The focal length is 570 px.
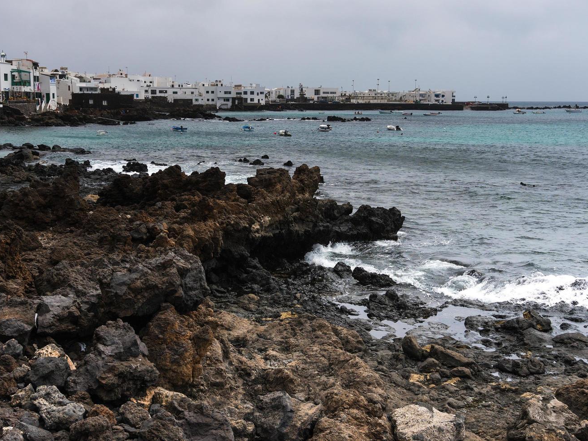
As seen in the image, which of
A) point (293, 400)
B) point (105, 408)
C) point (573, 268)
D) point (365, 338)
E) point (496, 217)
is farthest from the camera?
point (496, 217)

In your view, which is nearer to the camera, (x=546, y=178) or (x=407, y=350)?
(x=407, y=350)

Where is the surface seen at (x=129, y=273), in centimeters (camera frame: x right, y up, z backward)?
(-247, -80, -848)

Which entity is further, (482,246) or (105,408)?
(482,246)

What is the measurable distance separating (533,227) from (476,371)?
1485 centimetres

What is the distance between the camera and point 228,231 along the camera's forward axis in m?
15.3

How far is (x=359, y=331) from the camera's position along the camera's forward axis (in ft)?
39.3

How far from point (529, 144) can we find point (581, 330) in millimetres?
58139

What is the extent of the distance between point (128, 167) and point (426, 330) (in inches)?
1014

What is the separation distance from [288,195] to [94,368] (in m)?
12.6

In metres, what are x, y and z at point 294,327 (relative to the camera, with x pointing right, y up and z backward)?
(0.01, -1.93, -10.18)

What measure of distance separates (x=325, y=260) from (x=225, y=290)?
4817 millimetres

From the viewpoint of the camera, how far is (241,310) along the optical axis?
12.5 metres

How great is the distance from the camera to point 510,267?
1767cm

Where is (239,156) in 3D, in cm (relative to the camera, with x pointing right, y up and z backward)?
(-455, 527, -4685)

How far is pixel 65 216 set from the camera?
14.5m

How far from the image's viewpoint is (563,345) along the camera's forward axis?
39.0ft

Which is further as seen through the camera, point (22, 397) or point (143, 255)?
point (143, 255)

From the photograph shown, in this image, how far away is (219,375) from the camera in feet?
25.5

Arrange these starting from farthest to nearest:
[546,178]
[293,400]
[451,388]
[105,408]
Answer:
1. [546,178]
2. [451,388]
3. [293,400]
4. [105,408]

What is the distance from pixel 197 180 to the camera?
19.0 meters

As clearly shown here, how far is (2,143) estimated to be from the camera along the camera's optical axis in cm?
4892

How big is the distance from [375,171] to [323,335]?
3228 centimetres
